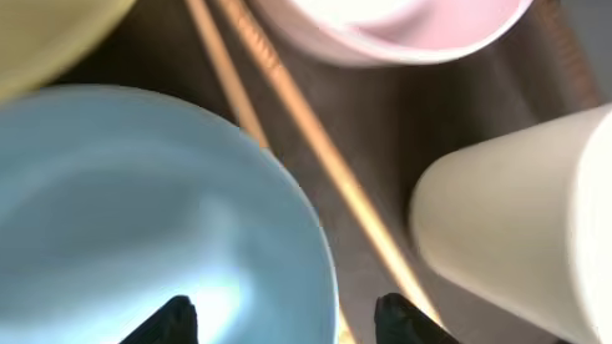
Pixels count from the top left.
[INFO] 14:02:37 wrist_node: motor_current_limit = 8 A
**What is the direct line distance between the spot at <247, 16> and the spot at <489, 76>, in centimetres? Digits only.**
11.8

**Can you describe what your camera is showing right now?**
I see a close-up, slightly blurry view of a blue bowl, with parts of a yellowish dish, a pink dish and a white cup-like object around it, and two thin wooden sticks lying between them.

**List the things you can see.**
Blue bowl, yellowish dish, pink dish, white cup-like object, two thin sticks, dark gripper tips

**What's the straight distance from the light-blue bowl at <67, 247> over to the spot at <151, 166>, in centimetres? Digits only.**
3.8

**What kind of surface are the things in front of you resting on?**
They are on a dark brown surface.

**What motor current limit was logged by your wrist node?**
The logged motor current limit is 8 A.

